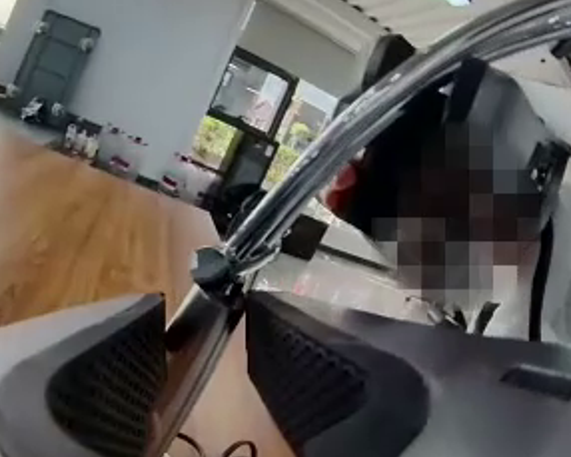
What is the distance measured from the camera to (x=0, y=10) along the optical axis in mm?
1841

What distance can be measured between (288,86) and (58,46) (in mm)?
2760

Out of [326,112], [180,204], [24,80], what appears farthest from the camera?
[326,112]

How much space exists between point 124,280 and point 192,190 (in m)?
2.891

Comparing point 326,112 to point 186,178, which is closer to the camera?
point 186,178

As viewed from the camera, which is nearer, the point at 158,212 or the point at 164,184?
the point at 158,212

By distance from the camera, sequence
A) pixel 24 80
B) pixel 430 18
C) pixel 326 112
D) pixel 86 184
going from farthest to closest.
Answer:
pixel 326 112 → pixel 430 18 → pixel 24 80 → pixel 86 184

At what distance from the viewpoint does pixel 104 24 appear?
2.224 meters

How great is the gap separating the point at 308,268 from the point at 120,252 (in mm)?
2935

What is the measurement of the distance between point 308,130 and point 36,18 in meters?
3.583

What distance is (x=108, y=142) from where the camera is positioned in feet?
8.655

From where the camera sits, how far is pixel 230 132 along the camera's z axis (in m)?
3.425

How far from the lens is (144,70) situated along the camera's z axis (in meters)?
2.603

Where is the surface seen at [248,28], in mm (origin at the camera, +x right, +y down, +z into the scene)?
(-340, -2334, 3045)

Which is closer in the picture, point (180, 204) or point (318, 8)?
point (180, 204)

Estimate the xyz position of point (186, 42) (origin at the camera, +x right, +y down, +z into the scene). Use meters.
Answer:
(-0.985, -1.955, 2.662)

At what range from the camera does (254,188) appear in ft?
10.048

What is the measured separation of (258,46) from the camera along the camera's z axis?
3190 mm

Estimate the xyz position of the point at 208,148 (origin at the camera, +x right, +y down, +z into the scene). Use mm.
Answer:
(-890, -930, 3397)

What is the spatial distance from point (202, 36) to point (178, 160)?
4.643 feet

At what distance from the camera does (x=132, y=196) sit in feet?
2.454

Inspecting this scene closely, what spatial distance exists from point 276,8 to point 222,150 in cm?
189.9

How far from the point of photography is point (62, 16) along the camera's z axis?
1.968 m
